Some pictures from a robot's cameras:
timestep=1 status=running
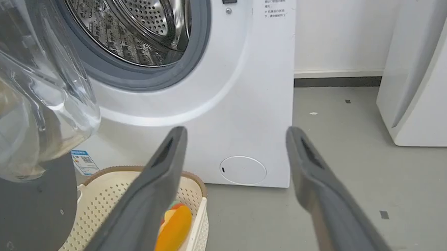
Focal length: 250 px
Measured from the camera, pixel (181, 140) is 100 mm away.
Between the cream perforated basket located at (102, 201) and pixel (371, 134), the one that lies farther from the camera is pixel (371, 134).
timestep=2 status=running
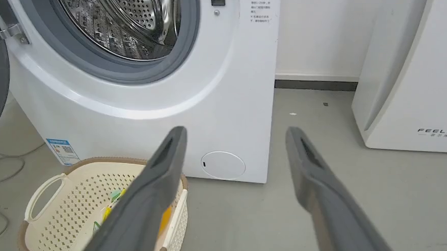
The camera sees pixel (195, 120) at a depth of 550 mm.
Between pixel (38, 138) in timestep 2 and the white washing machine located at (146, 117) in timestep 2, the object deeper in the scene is pixel (38, 138) in timestep 2.
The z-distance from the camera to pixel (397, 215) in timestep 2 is 596 mm.
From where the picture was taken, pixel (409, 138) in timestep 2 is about 692 mm away.
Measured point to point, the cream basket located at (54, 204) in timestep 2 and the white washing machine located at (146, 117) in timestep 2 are 267 mm apart.
